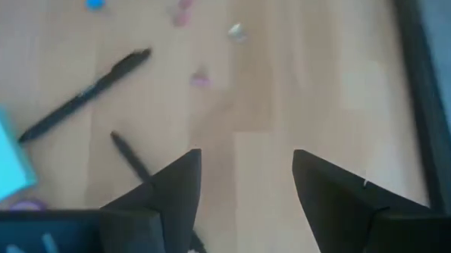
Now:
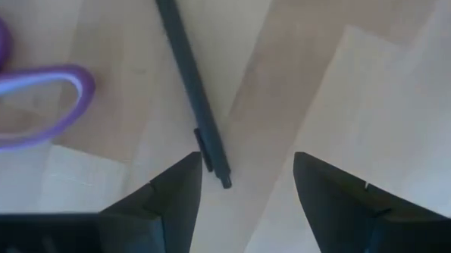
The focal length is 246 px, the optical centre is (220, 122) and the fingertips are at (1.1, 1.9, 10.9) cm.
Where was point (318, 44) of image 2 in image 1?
[223, 147]
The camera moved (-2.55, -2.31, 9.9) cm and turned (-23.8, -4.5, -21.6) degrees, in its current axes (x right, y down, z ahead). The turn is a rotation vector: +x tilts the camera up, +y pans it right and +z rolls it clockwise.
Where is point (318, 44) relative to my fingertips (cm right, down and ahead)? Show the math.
Match in image 1: (223, 147)
Lens distortion: small
With the camera's turn undone = (223, 147) rotated by (23.8, 4.5, 21.6) degrees = (253, 48)
Shift in x = 253 - 318 = -65 px
Pixels from centre = 253 - 220 = 33 px
Depth = (focal length × move right - pixels from centre × move ahead) / shift = (246 × (-2.55) - 33 × 9.9) / (-65) = (-627.3 - 326.7) / (-65) = -954 / (-65) = 14.7 cm
Right of the camera = (x - centre x) × depth / focal length = (318 - 220) × 14.7 / 246 = 5.9 cm
Down from the camera = (y - centre y) × depth / focal length = (44 - 122) × 14.7 / 246 = -4.7 cm
Offset = (right, down, depth) - fingertips = (5.9, -4.7, 14.7) - (1.1, 1.9, 10.9) = (4.8, -6.6, 3.8) cm
Between the fingers? no
